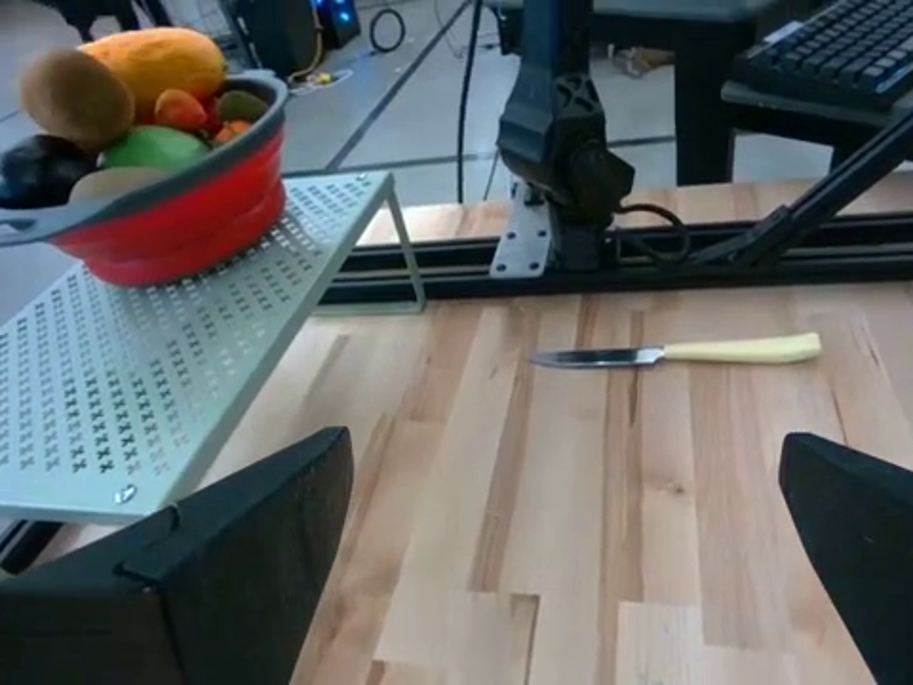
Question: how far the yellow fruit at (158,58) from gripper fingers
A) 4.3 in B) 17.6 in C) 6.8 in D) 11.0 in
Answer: B) 17.6 in

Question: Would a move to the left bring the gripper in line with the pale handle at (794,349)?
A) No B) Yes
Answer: A) No

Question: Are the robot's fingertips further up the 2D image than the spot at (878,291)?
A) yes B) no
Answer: B) no

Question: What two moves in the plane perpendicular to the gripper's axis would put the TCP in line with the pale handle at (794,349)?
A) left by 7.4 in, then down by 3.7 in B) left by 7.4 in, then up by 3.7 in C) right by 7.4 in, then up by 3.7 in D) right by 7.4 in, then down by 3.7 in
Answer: D) right by 7.4 in, then down by 3.7 in

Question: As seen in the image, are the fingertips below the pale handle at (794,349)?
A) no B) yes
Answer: B) yes

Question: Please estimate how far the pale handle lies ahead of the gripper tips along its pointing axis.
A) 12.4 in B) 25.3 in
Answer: A) 12.4 in

